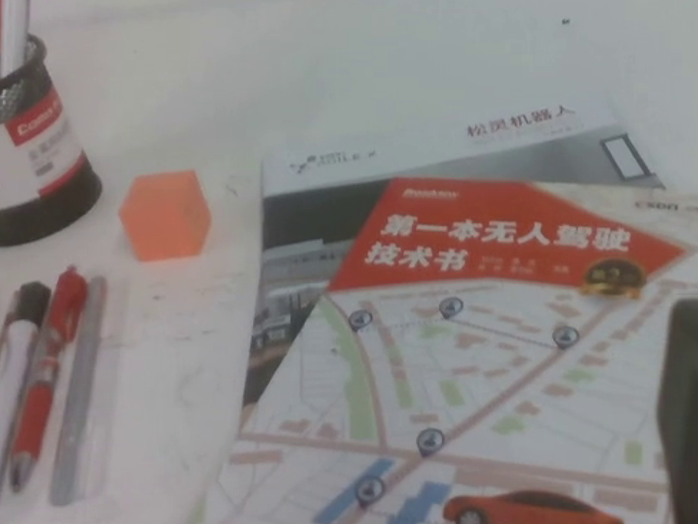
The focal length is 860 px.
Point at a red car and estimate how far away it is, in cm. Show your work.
Location: (528, 513)
Endpoints: (442, 513), (604, 513)
Span in pixels = 604 - 442 = 162 px
True span ~ 5.4 cm
Depth = focal length * true span / span in pixels = 860 * 5.4 / 162 = 28.7 cm
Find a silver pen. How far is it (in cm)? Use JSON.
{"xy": [92, 317], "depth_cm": 45.0}
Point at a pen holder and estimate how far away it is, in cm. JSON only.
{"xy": [19, 178], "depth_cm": 49.5}
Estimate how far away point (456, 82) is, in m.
0.591
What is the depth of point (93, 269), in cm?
48.6
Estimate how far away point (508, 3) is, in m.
0.683
